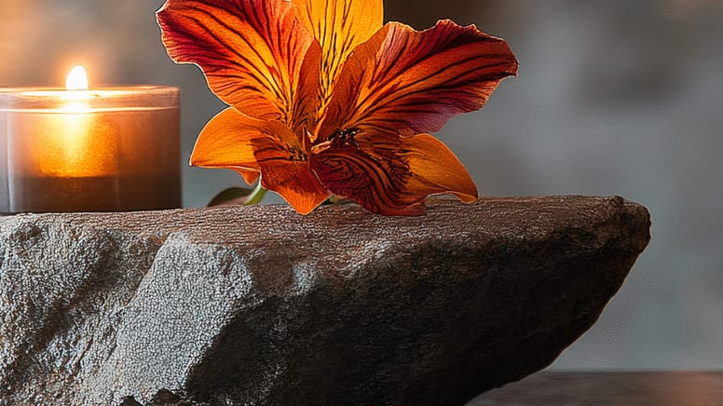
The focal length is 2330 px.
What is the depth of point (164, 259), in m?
0.506
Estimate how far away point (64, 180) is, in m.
0.546
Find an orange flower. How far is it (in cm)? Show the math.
Position in the image: (331, 84)
Edge pixels: (157, 17), (476, 190)
Size in the image = sqrt((476 - 157)^2 + (190 - 17)^2) = 363 px
True size ≈ 8.2 cm
Depth = focal length * true size / size in the image = 2330 * 8.2 / 363 = 52.6 cm
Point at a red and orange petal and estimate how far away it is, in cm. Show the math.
Position in the image: (416, 77)
Edge pixels: (329, 103), (510, 50)
Size in the image = sqrt((510 - 329)^2 + (103 - 50)^2) = 189 px
True size ≈ 4.2 cm
Depth = focal length * true size / size in the image = 2330 * 4.2 / 189 = 51.8 cm
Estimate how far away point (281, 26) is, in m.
0.526
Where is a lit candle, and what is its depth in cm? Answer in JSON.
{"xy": [73, 147], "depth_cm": 54.6}
